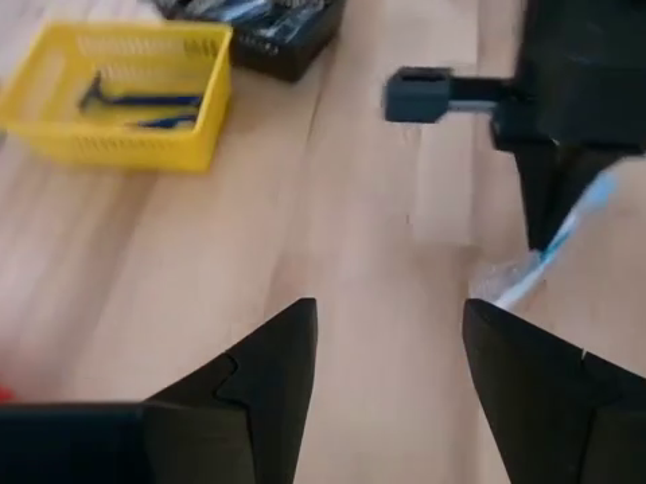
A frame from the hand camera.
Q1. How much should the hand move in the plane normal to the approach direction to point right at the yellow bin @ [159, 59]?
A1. Move 6.8 in left and 3.1 in up to align with the yellow bin @ [159, 59].

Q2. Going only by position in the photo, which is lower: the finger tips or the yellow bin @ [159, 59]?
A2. In the photo, the finger tips appear lower than the yellow bin @ [159, 59].

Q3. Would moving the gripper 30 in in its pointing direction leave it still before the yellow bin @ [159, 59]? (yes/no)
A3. No.

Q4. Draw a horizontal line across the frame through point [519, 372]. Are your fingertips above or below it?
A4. The fingertips appear above point [519, 372] in the frame.

